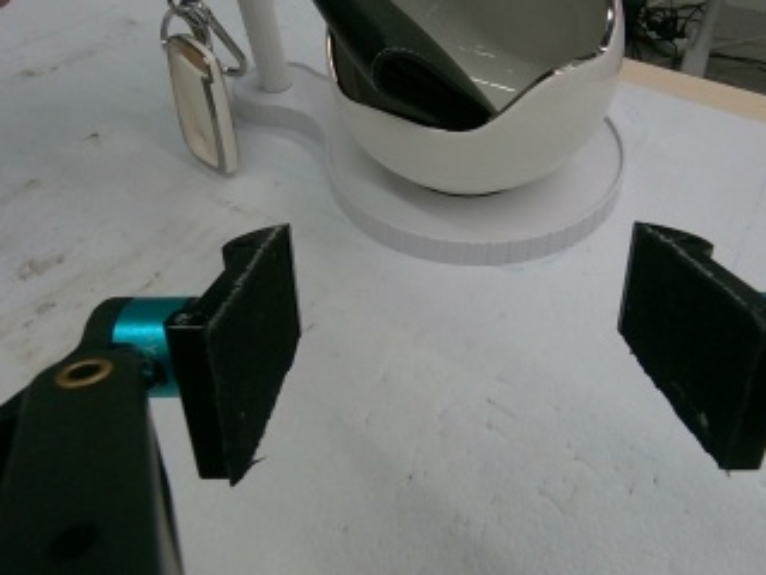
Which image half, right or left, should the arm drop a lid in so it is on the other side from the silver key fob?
right
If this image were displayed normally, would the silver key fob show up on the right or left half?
left
